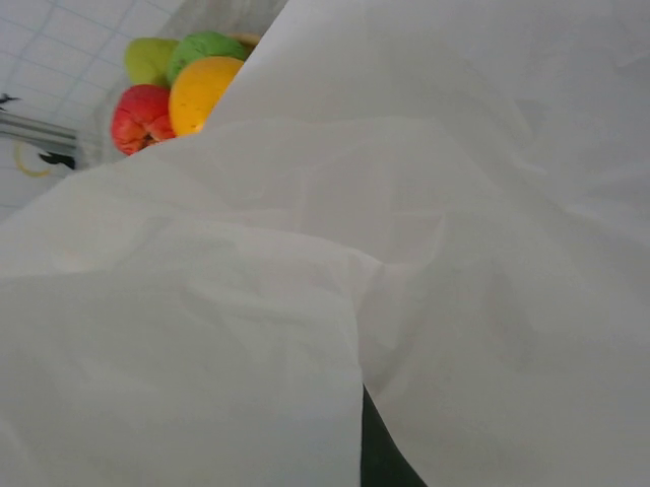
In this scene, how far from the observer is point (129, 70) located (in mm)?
361

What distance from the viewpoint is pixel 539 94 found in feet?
0.688

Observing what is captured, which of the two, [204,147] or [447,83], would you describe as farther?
[447,83]

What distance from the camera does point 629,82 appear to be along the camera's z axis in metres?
0.186

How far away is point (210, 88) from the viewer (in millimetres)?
262

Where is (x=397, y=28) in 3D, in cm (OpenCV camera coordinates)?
(3.8, -12.0, 21.9)

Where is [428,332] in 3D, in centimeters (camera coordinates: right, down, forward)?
(5.3, 4.8, 21.4)

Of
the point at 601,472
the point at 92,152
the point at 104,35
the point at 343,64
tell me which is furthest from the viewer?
the point at 92,152

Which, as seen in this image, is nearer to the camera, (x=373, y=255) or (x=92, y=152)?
(x=373, y=255)

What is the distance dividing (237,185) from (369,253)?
7.9 cm

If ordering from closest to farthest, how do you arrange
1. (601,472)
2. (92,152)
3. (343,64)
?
1. (601,472)
2. (343,64)
3. (92,152)

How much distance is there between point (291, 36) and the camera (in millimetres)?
203

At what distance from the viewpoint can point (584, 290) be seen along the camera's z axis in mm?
187

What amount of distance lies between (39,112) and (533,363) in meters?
0.877

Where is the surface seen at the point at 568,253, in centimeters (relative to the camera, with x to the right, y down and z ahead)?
(11.8, 0.4, 19.4)

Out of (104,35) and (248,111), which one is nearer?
(248,111)

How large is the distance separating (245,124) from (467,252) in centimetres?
13.5

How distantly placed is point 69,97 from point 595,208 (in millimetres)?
806

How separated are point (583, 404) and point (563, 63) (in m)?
0.171

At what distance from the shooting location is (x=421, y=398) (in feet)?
0.682

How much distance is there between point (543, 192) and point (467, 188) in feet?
0.124

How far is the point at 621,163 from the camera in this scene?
0.185m

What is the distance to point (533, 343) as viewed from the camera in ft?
0.634
